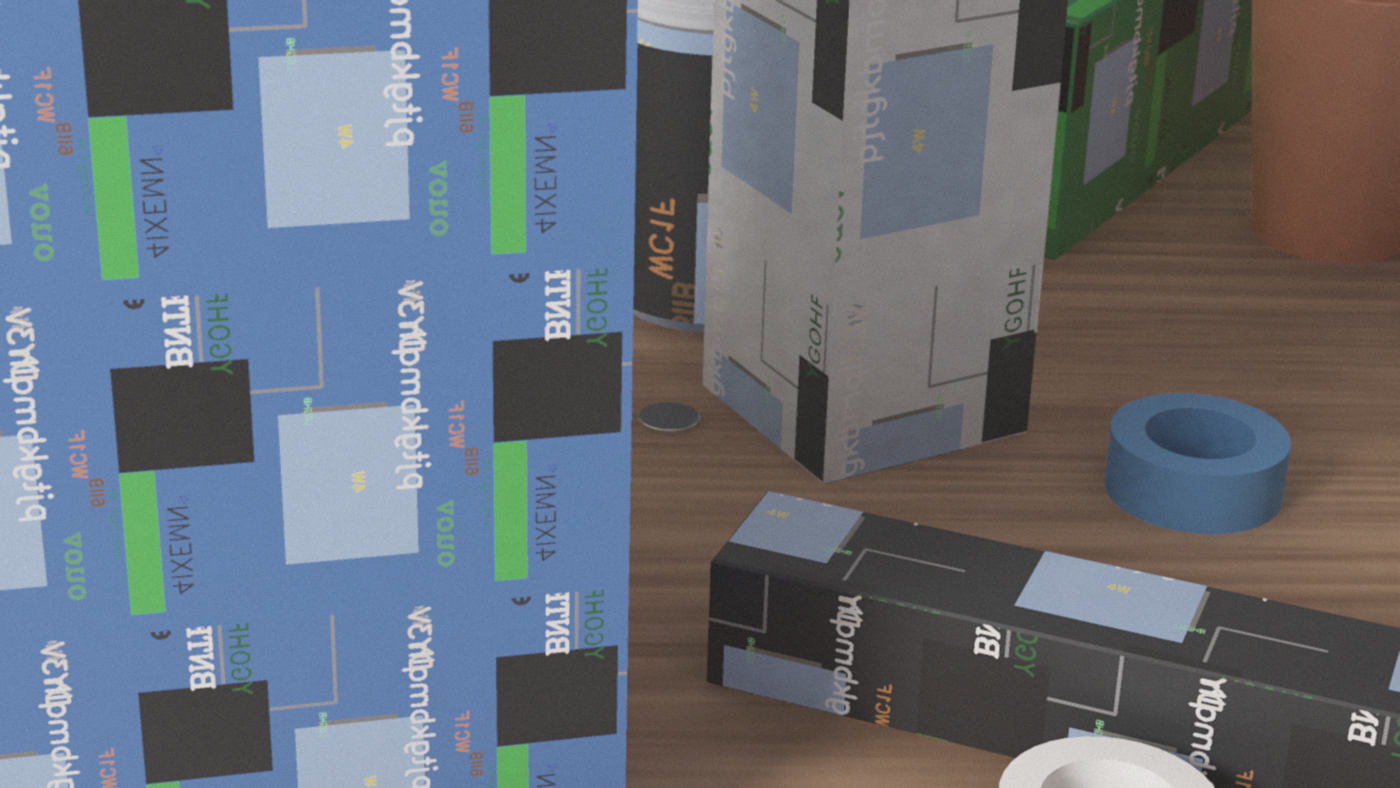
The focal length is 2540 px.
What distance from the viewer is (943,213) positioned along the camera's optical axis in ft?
2.374

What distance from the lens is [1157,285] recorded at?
34.60 inches

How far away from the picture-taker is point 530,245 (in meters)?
0.501

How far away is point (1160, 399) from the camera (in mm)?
757

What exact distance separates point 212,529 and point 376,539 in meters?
0.033

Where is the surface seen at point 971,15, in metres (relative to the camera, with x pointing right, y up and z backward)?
(0.075, 0.104, -0.699)

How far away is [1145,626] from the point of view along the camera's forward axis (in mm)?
609

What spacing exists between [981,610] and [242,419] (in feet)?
0.651

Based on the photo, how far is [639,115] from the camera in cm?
80.4

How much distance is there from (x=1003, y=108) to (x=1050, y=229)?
178mm

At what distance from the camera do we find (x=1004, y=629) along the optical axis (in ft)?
1.992

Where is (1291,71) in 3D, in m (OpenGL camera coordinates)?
(0.203, 0.111, -0.873)

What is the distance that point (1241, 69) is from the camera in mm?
1010

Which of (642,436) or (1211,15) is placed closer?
(642,436)

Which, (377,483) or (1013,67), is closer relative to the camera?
(377,483)

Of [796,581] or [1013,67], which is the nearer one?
[796,581]

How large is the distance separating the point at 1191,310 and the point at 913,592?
0.278m
